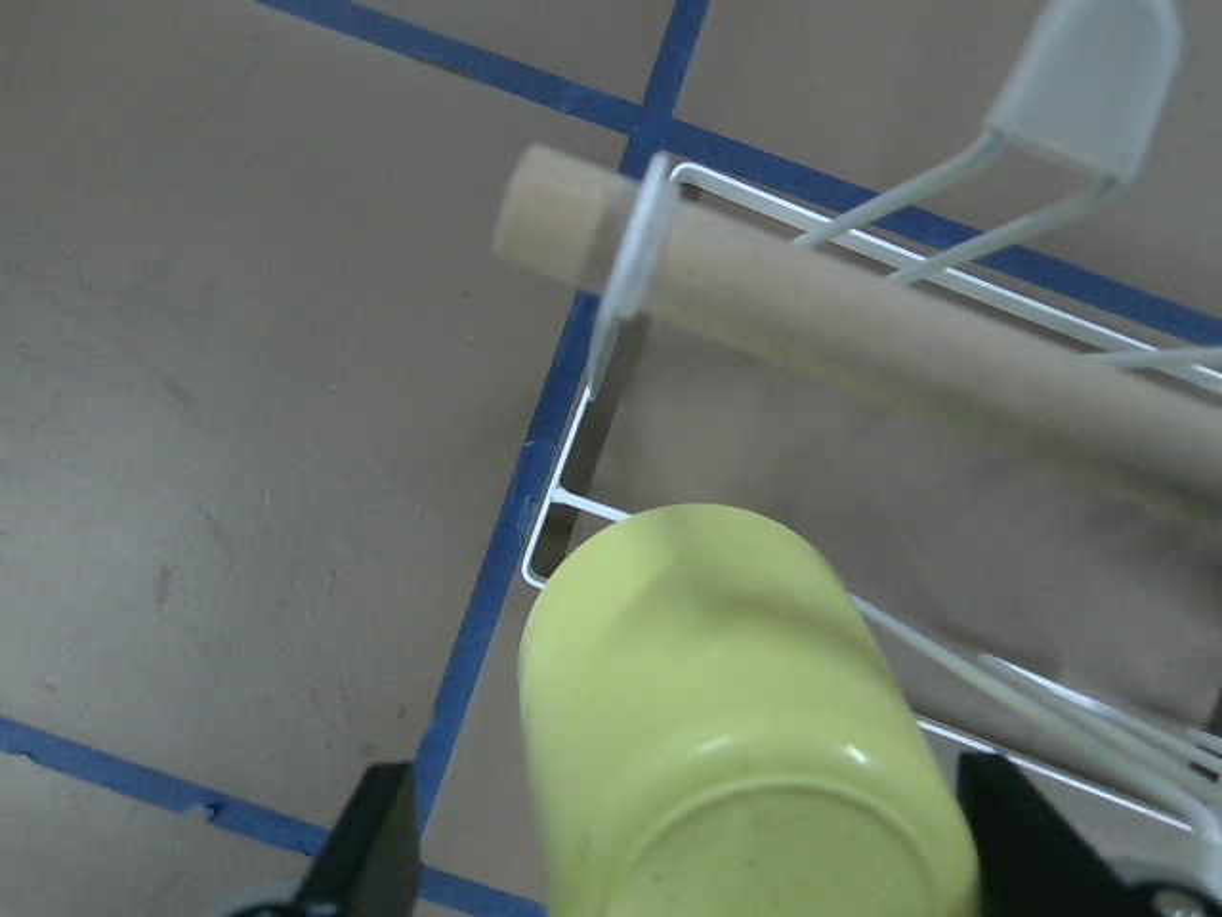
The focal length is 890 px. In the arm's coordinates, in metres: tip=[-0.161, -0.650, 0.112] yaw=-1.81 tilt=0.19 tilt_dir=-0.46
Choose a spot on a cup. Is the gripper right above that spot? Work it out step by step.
Cup: at (736, 746)
Going straight down, the gripper lands at: (680, 778)
Gap right in the image: about 0.002 m
Gap up in the image: about 0.019 m
Image right, in the arm's axes = (cos(yaw), sin(yaw)) = (cos(-1.81), sin(-1.81)) = (-0.237, -0.972)
Image up, in the arm's axes = (-sin(yaw), cos(yaw)) = (0.972, -0.237)
Move = gap right * image right + gap up * image up = 0.002 * (-0.237, -0.972) + 0.019 * (0.972, -0.237) = (0.018, -0.006) m
Goal = tip + move = (-0.161, -0.650) + (0.018, -0.006) = (-0.143, -0.656) m
Length of the move = sqrt(0.018^2 + (-0.006)^2) = 0.019 m
Lined up (within 0.02 m)? 0.019 < 0.02, so yes
